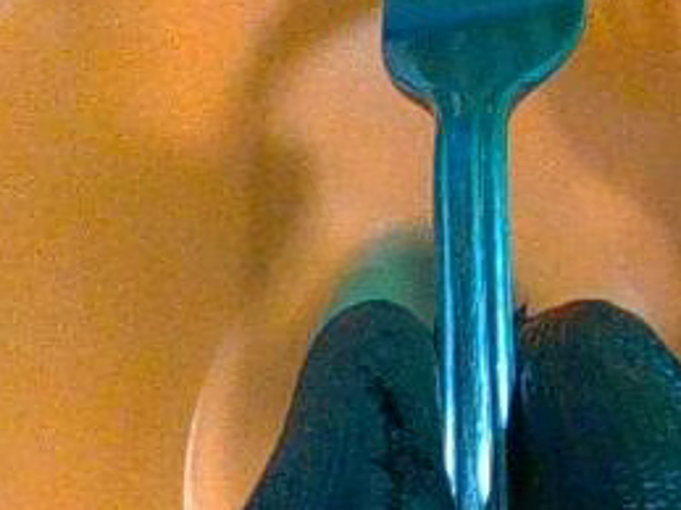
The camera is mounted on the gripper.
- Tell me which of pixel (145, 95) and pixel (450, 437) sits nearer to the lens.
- Pixel (450, 437)
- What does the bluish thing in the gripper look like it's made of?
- It looks like it is made of shiny metal.
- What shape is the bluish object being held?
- It has a long, narrow stem that widens into a broad head with rounded shoulders.
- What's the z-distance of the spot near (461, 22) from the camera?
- 11.5 centimeters
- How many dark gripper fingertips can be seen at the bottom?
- Two
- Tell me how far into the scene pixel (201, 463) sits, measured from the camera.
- 17.6 centimeters
